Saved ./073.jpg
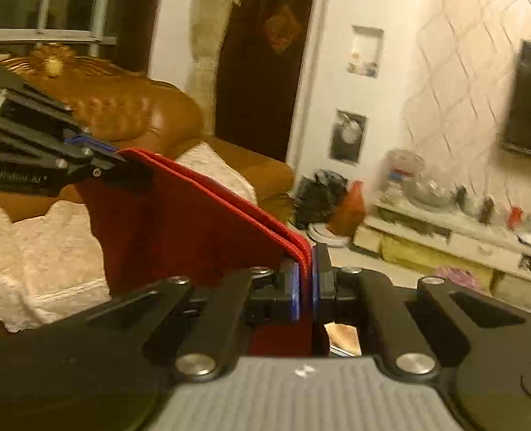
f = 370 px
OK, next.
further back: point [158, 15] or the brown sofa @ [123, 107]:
Point [158, 15]
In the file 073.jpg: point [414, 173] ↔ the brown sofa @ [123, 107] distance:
6 ft
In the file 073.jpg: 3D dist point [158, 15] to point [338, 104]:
5 ft
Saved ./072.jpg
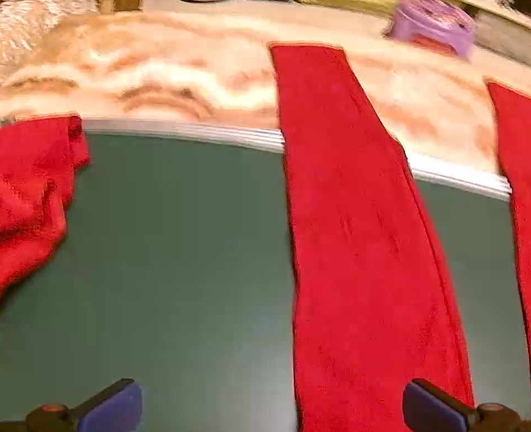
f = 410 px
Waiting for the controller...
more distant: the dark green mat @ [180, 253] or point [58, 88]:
Point [58, 88]
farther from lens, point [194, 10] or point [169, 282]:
Point [194, 10]
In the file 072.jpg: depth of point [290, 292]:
1 ft
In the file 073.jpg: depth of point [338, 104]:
9 ft
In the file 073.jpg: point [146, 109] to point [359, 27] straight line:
5 ft
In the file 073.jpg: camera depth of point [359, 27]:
8 ft
